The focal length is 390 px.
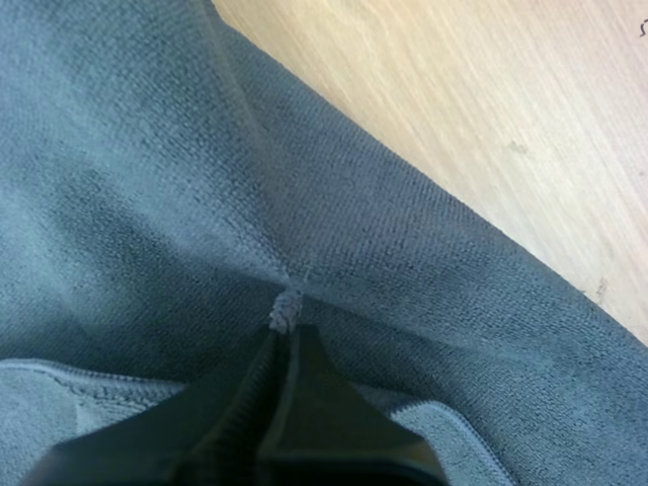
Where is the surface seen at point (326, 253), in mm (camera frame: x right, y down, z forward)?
(-2, 5, 146)

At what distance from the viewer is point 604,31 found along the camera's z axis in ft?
0.53

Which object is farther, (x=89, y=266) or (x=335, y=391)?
(x=89, y=266)

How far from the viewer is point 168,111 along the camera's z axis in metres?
0.13

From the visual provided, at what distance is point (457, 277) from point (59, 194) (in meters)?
0.16

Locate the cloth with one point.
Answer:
(286, 311)

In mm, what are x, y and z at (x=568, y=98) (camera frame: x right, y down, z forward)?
(100, -60, 165)

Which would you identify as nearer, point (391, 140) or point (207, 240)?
point (207, 240)

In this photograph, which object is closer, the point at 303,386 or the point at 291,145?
the point at 303,386

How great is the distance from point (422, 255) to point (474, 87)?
0.255ft

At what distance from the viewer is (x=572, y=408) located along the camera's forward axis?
0.17 metres

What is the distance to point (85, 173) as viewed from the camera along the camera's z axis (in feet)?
0.49

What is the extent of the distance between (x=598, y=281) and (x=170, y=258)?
0.18m

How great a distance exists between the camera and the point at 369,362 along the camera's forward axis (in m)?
0.17

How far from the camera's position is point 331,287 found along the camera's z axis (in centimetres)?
14.8

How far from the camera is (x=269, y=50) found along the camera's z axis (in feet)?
0.57

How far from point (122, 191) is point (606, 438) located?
230mm

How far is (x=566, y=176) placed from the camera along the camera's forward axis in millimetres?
168
